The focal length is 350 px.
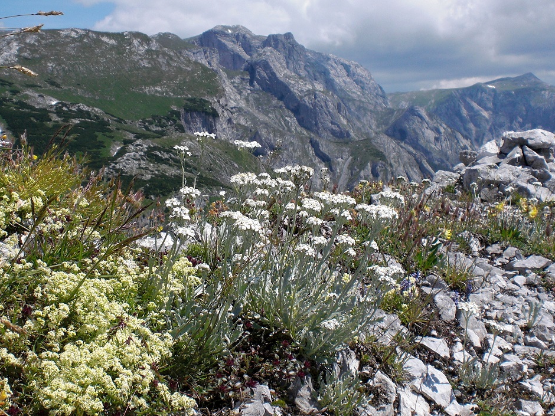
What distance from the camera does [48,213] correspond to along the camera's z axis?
5088 millimetres

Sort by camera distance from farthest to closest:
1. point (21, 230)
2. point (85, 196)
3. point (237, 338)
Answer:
point (85, 196), point (21, 230), point (237, 338)

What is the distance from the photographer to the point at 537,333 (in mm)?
5977

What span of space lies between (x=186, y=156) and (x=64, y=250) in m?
2.66

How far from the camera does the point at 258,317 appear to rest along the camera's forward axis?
4.50 m

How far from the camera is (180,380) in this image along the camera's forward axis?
351 cm

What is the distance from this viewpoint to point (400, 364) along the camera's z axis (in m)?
4.65

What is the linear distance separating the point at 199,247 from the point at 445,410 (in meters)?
4.24

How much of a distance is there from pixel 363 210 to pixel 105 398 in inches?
146

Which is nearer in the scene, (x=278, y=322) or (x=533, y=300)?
(x=278, y=322)

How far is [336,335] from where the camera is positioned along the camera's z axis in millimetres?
4205

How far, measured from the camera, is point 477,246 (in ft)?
29.8

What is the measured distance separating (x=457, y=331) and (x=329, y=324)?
3050mm

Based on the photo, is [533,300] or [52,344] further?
[533,300]

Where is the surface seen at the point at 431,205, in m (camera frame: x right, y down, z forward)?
(5.02, -0.07, 11.44)

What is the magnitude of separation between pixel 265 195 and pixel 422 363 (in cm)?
337

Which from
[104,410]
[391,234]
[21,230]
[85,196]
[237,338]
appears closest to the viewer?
[104,410]

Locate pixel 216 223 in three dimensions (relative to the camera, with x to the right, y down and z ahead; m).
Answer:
(-1.03, 0.27, 6.00)

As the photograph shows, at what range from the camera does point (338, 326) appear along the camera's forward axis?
432 centimetres

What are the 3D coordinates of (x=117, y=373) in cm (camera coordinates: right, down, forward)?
(-141, 147, 313)

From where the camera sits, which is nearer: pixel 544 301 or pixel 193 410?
pixel 193 410

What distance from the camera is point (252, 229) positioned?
14.4 feet

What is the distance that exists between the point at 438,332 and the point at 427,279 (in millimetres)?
1673
